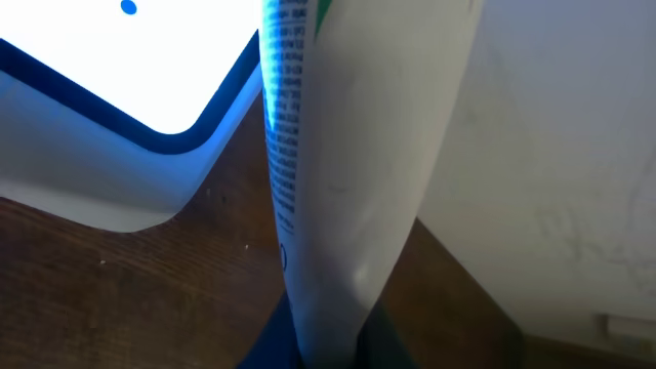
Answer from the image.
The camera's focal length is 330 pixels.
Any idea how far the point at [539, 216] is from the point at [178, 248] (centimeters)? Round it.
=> 29cm
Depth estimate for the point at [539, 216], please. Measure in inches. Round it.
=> 11in
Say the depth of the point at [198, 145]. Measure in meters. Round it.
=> 0.11m
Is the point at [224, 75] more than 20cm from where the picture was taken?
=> No
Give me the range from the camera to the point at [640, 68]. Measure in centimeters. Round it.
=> 15cm
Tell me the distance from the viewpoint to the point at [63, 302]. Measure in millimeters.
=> 133mm
